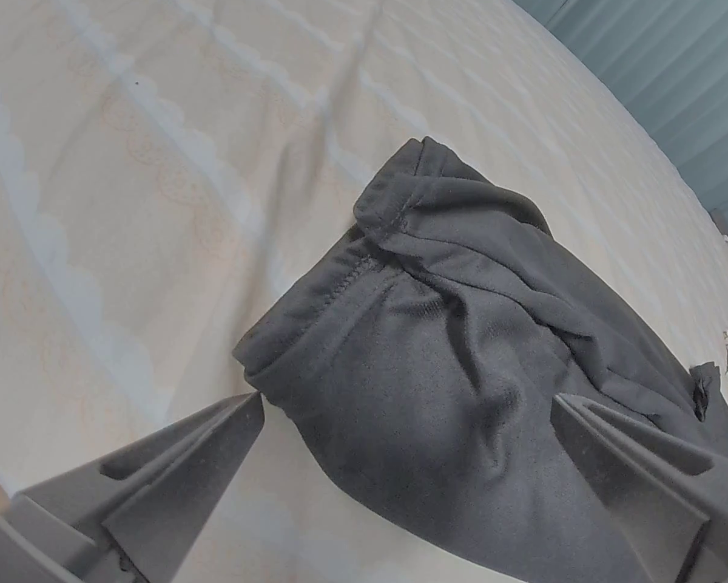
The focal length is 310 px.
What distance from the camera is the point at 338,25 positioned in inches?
8.81

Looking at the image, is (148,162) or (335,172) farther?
(335,172)

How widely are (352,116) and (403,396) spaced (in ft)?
0.54

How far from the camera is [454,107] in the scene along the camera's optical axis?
0.23m

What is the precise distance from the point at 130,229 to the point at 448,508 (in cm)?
16.5

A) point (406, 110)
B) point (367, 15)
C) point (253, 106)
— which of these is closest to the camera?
point (253, 106)

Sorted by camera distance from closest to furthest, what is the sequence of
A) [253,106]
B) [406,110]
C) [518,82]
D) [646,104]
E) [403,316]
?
[403,316] < [253,106] < [406,110] < [518,82] < [646,104]

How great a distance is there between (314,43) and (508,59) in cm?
34.1

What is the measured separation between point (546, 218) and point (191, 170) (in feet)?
0.81

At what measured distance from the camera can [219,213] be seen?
0.420 ft

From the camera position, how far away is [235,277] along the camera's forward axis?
0.400 feet

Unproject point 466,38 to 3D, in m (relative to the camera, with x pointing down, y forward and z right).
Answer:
(-0.343, 0.331, 0.134)

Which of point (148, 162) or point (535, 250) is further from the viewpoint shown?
point (535, 250)

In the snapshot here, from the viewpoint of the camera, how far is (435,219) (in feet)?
0.48

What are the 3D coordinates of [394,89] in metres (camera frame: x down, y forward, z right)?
(-0.153, 0.210, 0.020)

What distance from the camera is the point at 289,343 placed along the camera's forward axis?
110 millimetres

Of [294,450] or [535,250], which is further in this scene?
[535,250]

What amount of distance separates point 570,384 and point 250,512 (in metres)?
0.16

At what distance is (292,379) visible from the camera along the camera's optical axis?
0.11 m

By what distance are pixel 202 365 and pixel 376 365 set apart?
0.205ft

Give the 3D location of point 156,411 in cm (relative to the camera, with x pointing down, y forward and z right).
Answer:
(4.2, 9.6, -7.0)

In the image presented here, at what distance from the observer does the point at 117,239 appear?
0.11m

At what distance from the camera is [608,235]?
0.27 meters
